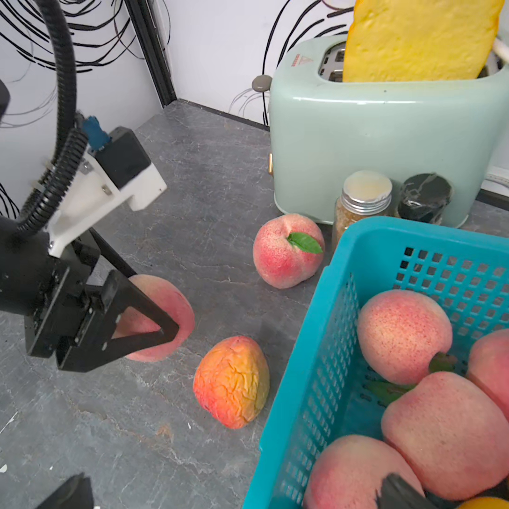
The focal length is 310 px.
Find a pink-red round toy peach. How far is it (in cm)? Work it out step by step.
Pixel: (289, 244)
Opposite edges: (276, 218), (300, 281)
Span in the image = sqrt((300 - 276)^2 + (281 - 218)^2) = 67 px
Real span: about 6.9 cm
Depth = focal length * real span / span in the image = 310 * 6.9 / 67 = 31.9 cm
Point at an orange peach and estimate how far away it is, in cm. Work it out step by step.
Pixel: (233, 369)
Opposite edges: (209, 412), (260, 349)
Span in the image = sqrt((260 - 209)^2 + (412 - 349)^2) = 81 px
Real span: about 6.6 cm
Depth = focal length * real span / span in the image = 310 * 6.6 / 81 = 25.3 cm
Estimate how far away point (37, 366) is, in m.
0.382
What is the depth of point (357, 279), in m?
0.279
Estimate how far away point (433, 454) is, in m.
0.203
